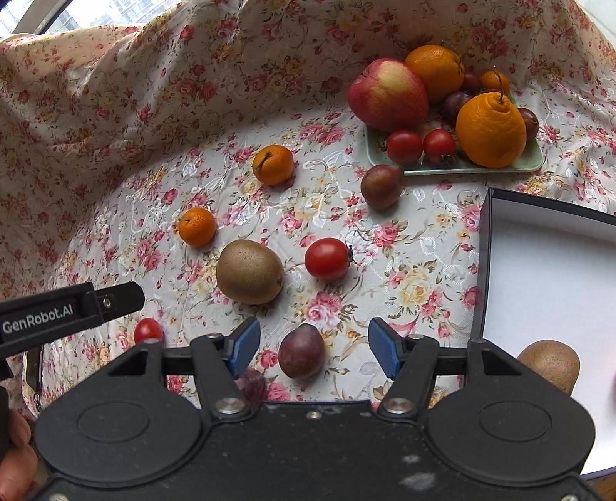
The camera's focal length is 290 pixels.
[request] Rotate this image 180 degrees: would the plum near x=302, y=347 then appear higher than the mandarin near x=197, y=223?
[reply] yes
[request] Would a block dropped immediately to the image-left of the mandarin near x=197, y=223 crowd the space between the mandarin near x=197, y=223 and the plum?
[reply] no
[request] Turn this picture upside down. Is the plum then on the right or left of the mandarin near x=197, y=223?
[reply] left
